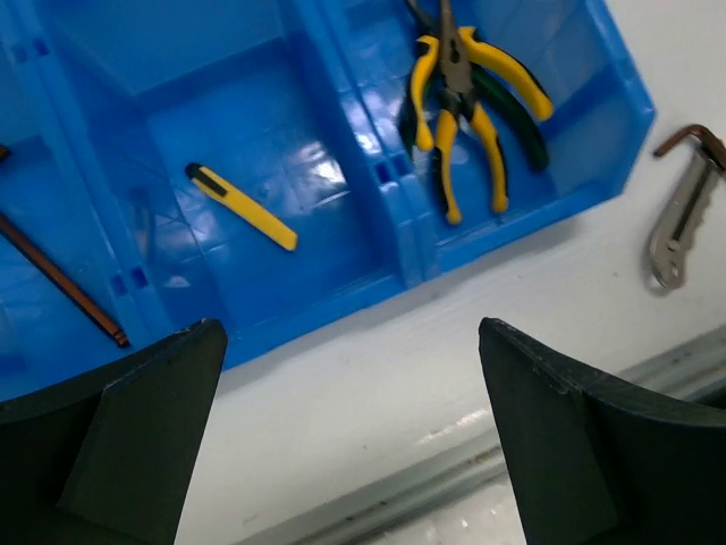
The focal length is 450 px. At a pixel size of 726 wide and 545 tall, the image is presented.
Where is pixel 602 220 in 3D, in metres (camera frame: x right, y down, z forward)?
(0.192, -0.047, 0.358)

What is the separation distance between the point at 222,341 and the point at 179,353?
3.5cm

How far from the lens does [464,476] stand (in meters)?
0.346

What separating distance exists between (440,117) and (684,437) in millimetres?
304

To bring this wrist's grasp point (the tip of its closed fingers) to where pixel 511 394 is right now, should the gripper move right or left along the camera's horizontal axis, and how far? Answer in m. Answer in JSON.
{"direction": "right", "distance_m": 0.044}

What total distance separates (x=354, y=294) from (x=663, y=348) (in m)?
0.261

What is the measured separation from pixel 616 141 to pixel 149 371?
11.27 inches

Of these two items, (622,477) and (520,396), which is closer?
(622,477)

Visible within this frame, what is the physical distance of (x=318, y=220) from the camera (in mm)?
345

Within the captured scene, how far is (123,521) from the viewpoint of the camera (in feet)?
0.290

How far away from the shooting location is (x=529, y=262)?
1.162 ft

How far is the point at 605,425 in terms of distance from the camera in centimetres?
7.0

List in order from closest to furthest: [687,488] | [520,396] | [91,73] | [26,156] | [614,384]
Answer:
[687,488] → [614,384] → [520,396] → [91,73] → [26,156]

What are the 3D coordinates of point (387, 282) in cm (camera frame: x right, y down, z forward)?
(1.4, 0.2, 29.3)

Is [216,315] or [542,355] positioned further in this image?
[216,315]

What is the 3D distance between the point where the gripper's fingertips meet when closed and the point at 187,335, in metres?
0.051

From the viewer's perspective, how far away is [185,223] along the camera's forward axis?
335 mm

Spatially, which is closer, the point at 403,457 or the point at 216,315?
the point at 216,315

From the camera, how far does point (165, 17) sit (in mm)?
280

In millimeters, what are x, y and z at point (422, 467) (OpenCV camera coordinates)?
(44, 147, 346)

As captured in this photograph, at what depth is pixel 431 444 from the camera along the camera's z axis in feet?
1.136

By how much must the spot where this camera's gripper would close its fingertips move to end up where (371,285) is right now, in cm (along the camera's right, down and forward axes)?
(0.9, -1.2, 14.3)

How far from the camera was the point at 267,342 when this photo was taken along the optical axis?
28.7cm

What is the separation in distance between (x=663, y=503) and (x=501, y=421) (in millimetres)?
66

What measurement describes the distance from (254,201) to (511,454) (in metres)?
0.277

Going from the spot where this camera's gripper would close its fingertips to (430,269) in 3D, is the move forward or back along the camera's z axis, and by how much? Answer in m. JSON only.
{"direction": "forward", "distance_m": 0.133}

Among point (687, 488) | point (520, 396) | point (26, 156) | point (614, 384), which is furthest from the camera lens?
point (26, 156)
